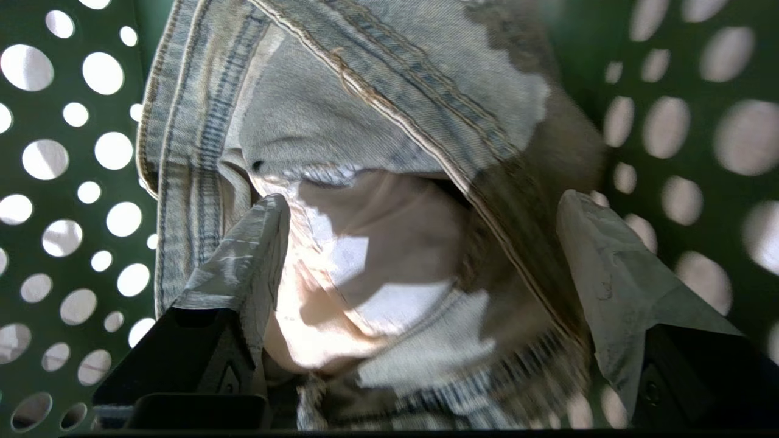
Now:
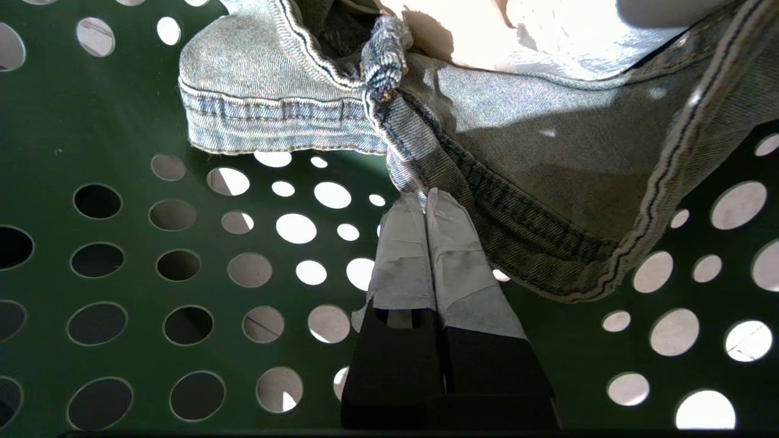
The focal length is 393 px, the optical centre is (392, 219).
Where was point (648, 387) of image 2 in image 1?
out of view
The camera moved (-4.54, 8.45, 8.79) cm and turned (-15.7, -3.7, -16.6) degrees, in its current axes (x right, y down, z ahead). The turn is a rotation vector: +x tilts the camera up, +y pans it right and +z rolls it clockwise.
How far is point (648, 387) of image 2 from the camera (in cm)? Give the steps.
Same point in image 1: out of view, so can't triangulate
Estimated depth ≈ 12.4 cm
